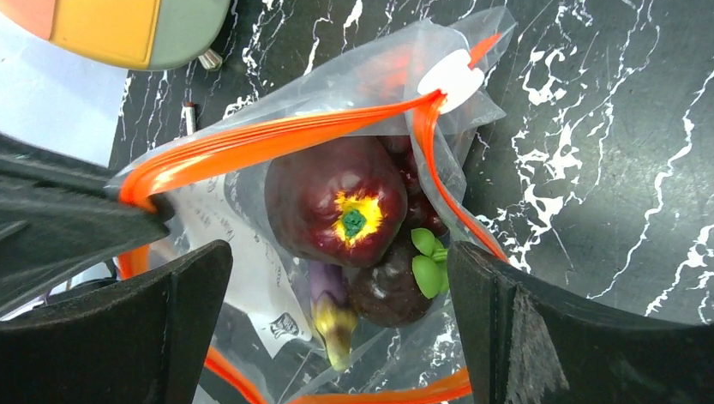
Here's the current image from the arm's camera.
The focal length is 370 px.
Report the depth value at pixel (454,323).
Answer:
0.309m.
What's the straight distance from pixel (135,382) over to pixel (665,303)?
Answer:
0.295m.
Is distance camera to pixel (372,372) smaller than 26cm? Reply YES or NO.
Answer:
NO.
